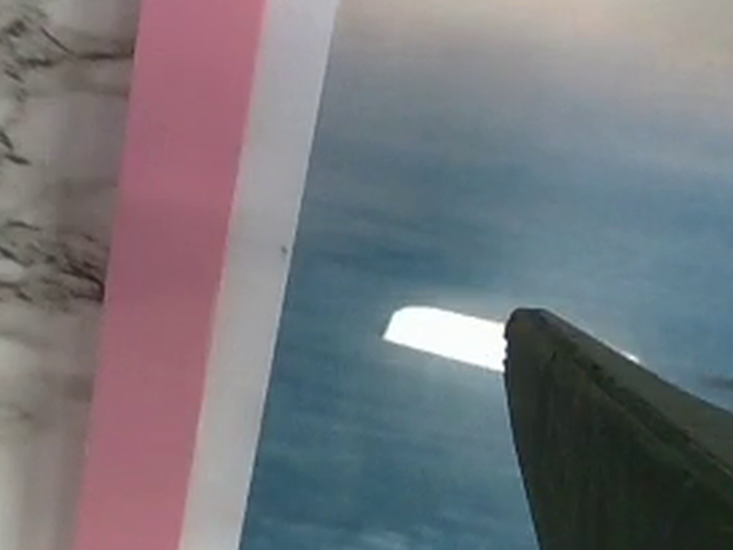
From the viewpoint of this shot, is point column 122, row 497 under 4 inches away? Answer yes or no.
No.

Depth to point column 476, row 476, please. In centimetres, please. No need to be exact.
23

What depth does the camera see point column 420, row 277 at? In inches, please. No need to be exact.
8

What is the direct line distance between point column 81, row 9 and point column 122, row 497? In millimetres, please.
94

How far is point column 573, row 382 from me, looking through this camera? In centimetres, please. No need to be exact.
13

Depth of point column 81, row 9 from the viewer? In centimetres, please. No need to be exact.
18

